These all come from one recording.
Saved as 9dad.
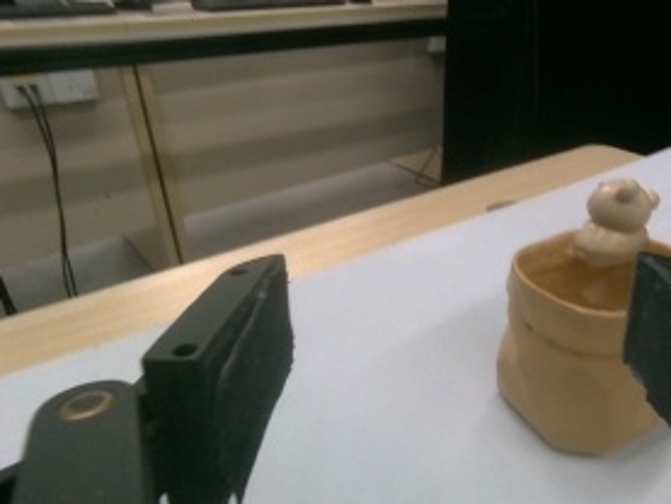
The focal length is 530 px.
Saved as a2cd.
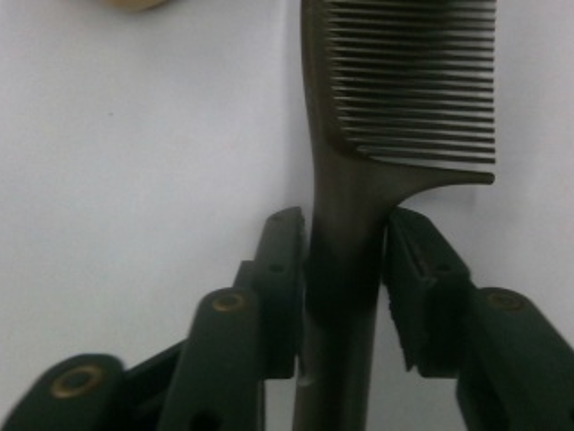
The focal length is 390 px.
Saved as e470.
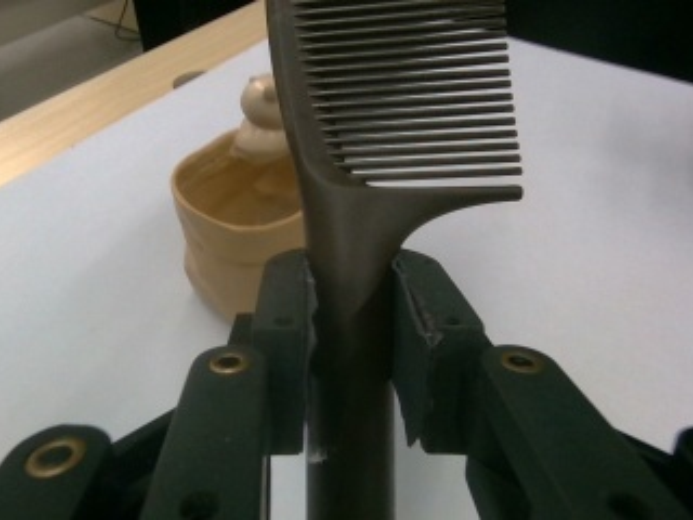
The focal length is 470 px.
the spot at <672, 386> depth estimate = 0.25 m
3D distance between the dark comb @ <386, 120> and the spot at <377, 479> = 0.07 m
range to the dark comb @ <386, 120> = 0.09 m
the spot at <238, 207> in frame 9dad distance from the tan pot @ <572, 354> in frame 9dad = 1.87 m
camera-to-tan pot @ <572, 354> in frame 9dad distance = 0.19 m
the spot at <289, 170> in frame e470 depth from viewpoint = 0.23 m
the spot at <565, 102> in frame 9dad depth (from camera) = 1.20 m
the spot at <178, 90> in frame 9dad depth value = 1.32 m
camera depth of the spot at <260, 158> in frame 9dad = 1.50 m
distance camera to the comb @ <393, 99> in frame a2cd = 0.09 m
